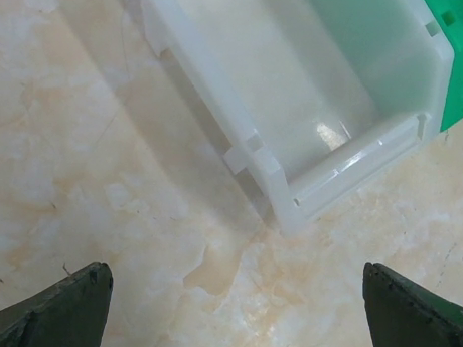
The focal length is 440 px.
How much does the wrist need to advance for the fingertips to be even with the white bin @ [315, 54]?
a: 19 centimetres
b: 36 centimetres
a

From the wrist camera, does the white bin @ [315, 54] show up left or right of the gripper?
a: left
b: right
b

